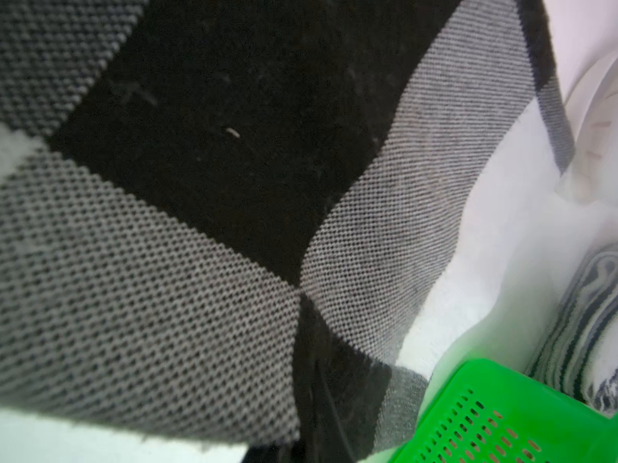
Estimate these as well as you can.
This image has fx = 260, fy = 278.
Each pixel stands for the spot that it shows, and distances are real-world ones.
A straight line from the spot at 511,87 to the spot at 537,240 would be 19.1 cm long.
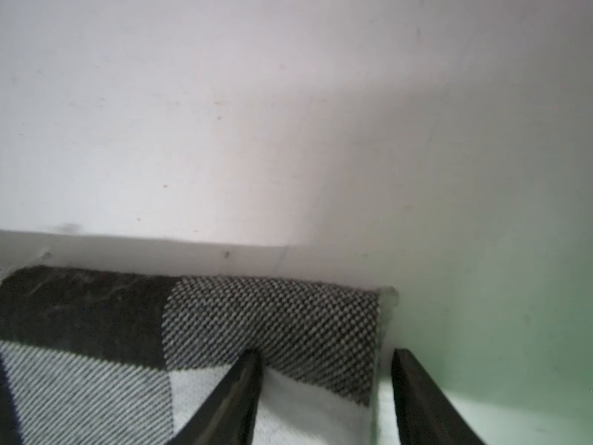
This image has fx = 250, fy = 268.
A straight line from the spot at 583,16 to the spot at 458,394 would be 12.4 cm long.
